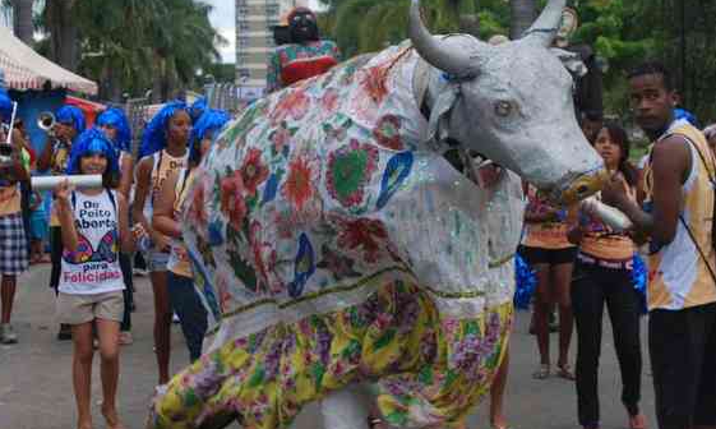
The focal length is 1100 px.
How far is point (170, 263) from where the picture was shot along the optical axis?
6.46 metres

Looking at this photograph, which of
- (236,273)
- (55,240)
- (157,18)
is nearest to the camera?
(236,273)

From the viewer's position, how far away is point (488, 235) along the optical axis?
3926mm

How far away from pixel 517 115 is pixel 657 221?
1320 millimetres

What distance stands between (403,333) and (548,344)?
413 centimetres

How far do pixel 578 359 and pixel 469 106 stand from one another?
3185 millimetres

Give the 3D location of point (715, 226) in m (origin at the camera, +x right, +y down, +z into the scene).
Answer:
(1.56, 0.05, 4.74)

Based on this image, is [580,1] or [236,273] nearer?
[236,273]

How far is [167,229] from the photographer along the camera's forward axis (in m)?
6.15

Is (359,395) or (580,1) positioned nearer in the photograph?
(359,395)

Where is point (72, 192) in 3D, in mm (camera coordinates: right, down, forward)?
(-1673, -130, 6490)

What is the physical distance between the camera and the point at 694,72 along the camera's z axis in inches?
1094

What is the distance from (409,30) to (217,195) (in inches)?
49.0

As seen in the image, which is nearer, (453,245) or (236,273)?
(453,245)

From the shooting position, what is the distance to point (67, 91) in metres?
21.1

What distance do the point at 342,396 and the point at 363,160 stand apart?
3.04 ft

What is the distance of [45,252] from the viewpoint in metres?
16.6

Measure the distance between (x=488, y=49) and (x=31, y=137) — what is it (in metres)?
16.8

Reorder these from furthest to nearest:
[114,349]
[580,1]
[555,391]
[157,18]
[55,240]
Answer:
[157,18] → [580,1] → [55,240] → [555,391] → [114,349]

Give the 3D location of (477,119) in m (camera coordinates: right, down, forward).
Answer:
(0.40, -0.31, 3.61)

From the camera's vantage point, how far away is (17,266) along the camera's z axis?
9.48 m

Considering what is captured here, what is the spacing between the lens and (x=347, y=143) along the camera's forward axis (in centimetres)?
387

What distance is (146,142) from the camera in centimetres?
742
